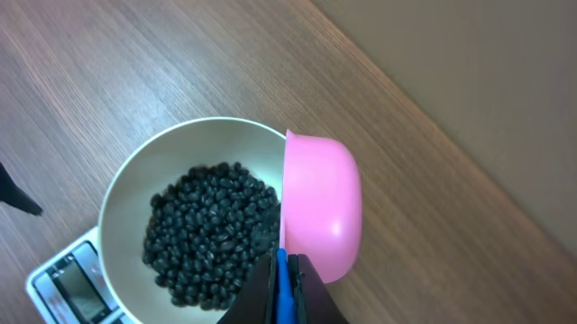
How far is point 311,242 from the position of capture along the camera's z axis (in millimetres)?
119

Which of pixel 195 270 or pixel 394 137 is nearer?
pixel 195 270

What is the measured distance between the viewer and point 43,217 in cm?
28.4

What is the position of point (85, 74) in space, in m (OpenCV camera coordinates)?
(-0.238, -0.104, 0.345)

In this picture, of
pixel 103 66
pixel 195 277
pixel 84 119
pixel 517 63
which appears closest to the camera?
pixel 195 277

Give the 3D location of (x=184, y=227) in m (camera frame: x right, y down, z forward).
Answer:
(-0.086, 0.056, 0.249)

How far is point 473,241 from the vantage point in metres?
0.35

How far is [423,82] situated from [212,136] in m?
0.30

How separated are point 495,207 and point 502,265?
7.1 centimetres

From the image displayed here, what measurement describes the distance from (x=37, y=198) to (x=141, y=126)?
12.2 centimetres

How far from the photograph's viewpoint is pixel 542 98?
0.30 meters

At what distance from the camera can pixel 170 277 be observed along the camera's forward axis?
235mm

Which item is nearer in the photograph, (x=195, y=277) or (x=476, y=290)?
(x=195, y=277)

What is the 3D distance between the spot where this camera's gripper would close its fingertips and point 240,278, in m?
0.17

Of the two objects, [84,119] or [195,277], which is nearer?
[195,277]

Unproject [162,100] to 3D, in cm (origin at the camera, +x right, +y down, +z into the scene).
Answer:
(-14.7, -7.3, 35.0)

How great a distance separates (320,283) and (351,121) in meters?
0.33

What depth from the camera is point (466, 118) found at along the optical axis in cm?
37.5

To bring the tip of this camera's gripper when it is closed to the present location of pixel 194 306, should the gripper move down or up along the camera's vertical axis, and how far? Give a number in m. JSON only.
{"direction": "down", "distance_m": 0.083}

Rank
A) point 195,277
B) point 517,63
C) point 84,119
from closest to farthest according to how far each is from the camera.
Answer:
point 195,277
point 517,63
point 84,119

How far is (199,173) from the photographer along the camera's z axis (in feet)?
0.89

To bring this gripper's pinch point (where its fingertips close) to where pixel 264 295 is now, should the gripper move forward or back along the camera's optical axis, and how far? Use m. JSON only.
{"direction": "back", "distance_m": 0.029}

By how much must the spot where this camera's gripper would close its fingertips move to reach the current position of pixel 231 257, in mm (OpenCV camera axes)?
(-46, 47, 153)

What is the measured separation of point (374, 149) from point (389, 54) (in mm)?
142

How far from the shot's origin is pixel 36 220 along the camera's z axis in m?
0.28

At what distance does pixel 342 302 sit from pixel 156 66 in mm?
352

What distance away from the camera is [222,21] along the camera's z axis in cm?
40.8
